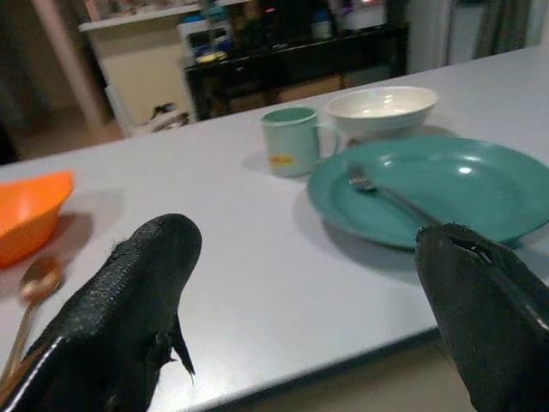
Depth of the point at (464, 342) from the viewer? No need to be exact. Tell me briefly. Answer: It's 76 millimetres away.
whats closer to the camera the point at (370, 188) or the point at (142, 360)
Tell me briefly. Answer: The point at (142, 360), by the look of it.
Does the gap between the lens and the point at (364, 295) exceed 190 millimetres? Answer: yes
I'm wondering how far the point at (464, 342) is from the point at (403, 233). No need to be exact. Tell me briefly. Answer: Close to 257 millimetres.
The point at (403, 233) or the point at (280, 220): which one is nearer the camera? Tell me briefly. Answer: I'd say the point at (403, 233).
